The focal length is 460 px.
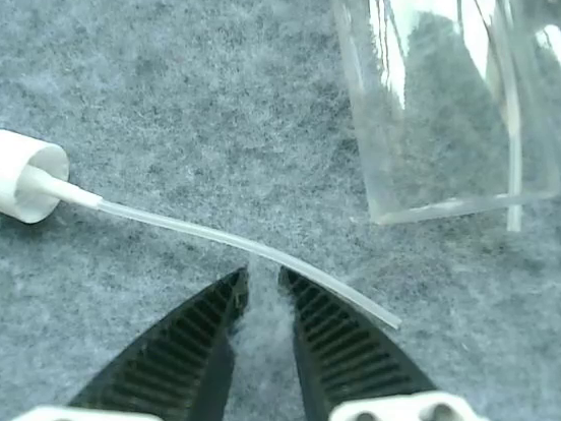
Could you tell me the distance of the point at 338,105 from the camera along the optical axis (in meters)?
0.136

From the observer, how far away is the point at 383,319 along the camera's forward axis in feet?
0.431

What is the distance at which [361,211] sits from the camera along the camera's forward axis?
0.440ft

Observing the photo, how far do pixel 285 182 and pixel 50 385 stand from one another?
93 millimetres

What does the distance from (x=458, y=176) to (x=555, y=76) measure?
3.9 cm

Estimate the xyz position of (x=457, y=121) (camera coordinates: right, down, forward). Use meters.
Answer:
(0.051, -0.025, 0.133)

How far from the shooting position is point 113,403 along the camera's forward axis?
84mm

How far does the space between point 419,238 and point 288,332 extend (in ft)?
0.152

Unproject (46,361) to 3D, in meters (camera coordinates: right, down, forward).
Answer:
(-0.070, 0.045, 0.136)

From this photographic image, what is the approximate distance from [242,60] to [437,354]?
10.2 cm

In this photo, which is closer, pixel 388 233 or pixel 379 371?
pixel 379 371

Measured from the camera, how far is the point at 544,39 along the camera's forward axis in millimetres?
134

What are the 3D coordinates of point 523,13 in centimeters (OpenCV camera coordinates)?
(7.0, -5.7, 13.5)

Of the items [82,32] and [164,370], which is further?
[82,32]

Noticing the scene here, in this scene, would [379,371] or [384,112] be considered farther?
[384,112]

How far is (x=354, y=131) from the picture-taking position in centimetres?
13.6

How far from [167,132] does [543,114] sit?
10.9 cm

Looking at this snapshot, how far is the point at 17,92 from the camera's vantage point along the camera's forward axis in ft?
0.464

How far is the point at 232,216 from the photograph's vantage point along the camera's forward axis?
136 mm

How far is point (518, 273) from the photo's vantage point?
0.131 meters
